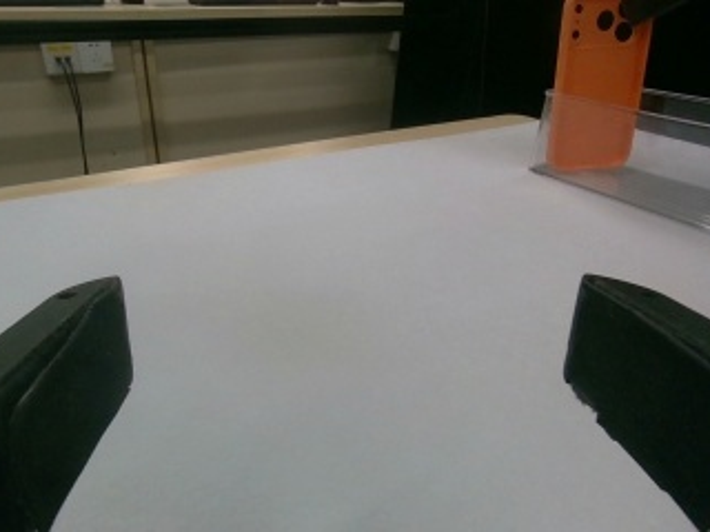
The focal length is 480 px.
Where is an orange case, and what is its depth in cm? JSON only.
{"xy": [604, 45], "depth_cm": 41.1}
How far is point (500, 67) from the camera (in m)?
1.299
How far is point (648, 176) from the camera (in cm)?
37.0
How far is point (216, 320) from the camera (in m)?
0.248
